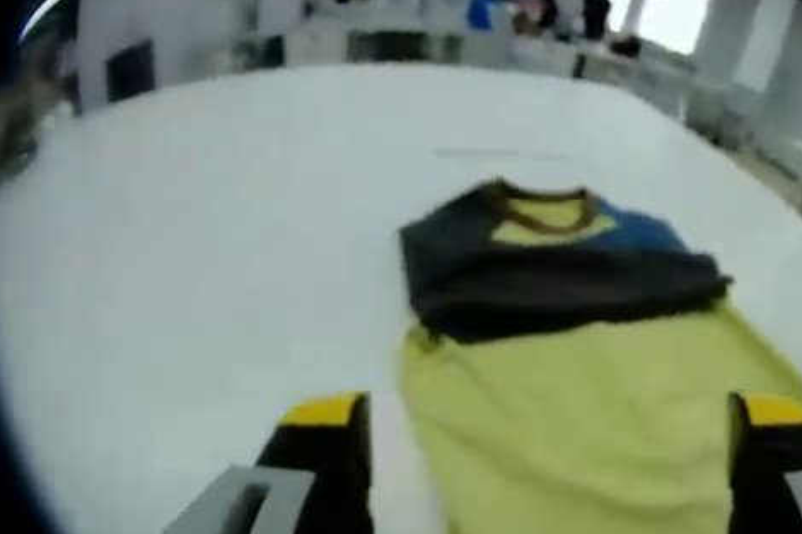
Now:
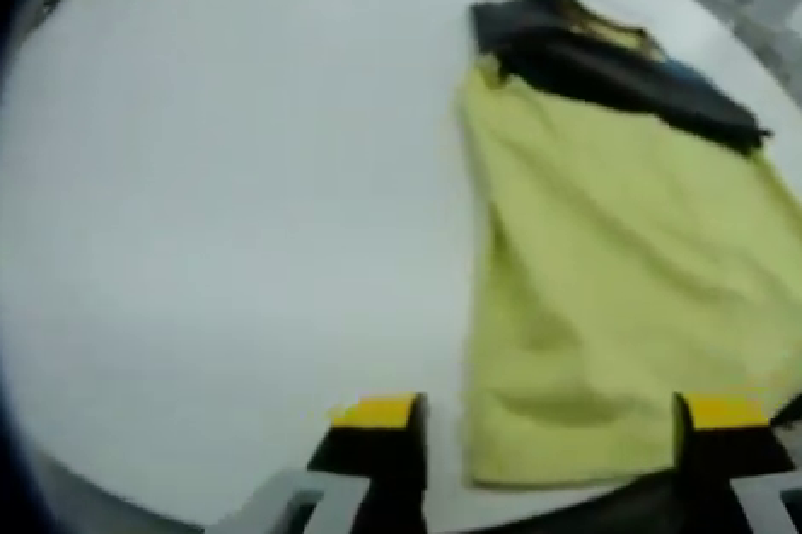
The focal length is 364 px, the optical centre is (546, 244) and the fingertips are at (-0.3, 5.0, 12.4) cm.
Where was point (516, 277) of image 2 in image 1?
out of view
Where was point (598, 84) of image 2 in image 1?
[532, 316]
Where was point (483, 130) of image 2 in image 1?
[427, 423]
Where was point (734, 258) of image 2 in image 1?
[696, 460]
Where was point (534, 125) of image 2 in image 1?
[472, 397]
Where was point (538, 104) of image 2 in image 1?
[474, 366]
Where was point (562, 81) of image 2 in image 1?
[495, 325]
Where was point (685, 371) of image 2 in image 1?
out of view
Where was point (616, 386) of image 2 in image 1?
out of view
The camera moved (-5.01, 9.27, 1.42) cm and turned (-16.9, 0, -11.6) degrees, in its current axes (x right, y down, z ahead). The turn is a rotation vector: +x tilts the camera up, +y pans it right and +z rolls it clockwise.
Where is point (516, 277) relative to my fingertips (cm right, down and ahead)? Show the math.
Match in image 1: out of view, so can't triangulate
Depth by eye ~ 15.5 cm
Right of the camera = (x - centre x) * depth / focal length = (516 - 546) * 15.5 / 364 = -1.3 cm
Down from the camera = (y - centre y) * depth / focal length = (277 - 244) * 15.5 / 364 = 1.4 cm
Offset = (right, down, depth) - fingertips = (-1.3, 1.4, 15.5) - (-0.3, 5.0, 12.4) = (-1.0, -3.6, 3.1) cm
Would closing now pinch that exact spot? no
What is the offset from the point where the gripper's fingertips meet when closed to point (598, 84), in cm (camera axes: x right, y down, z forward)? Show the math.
Match in image 1: (532, 316)
Lens distortion: too large to triangulate
Depth by eye ~ 25.9 cm
Right of the camera ~ 3.9 cm
Down from the camera ~ -12.3 cm
Offset = (right, down, depth) - fingertips = (3.9, -12.3, 25.9) - (-0.3, 5.0, 12.4) = (4.2, -17.3, 13.5) cm
Would closing now pinch that exact spot? no
